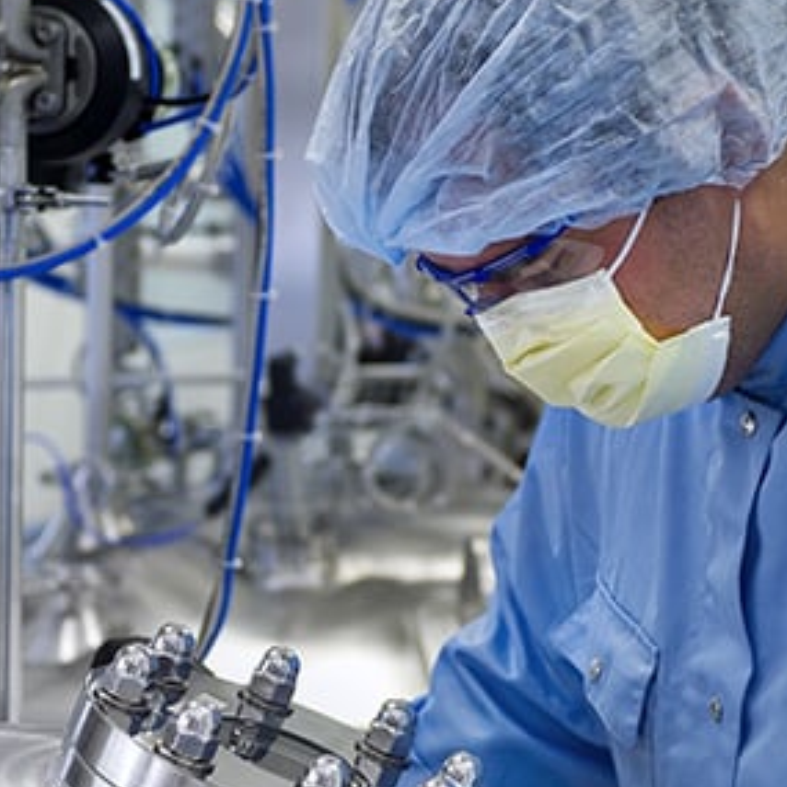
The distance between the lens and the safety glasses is 2.08 m.
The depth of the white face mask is 2.07 m.
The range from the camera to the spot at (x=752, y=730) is 2.12 m.
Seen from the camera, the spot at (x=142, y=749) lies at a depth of 1.93 m.
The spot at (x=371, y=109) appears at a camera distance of 2.05 m.
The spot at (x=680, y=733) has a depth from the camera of 2.18 m.
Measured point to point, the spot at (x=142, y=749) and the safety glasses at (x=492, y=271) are 0.41 m apart.
